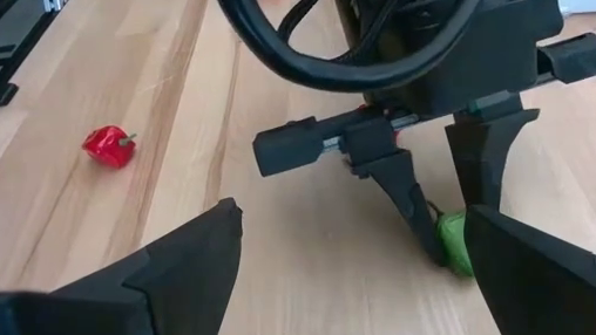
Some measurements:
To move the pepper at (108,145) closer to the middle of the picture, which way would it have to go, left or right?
Right
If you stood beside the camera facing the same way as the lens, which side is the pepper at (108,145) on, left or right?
Left
